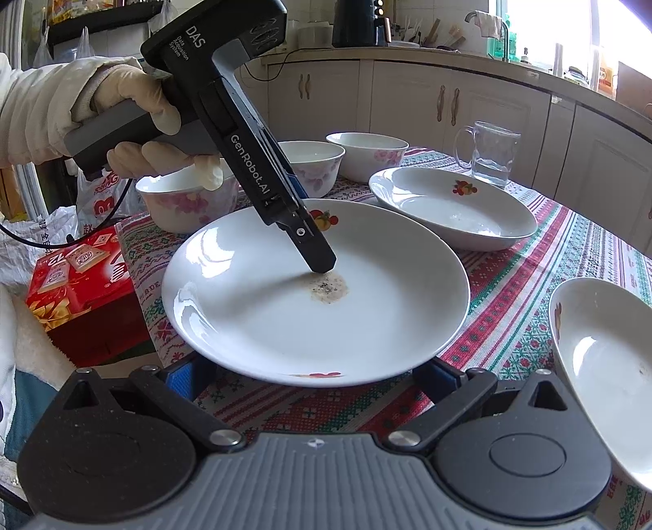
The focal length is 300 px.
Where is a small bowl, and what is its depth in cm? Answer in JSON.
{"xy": [179, 205], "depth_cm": 22.9}
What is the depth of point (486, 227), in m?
0.294
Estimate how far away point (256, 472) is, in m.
0.047
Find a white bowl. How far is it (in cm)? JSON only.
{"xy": [370, 153], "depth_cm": 33.0}
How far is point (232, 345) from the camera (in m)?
0.137
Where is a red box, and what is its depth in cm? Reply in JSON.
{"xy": [80, 288], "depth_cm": 39.2}
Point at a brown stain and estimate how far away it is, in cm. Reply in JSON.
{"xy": [329, 288], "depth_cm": 18.0}
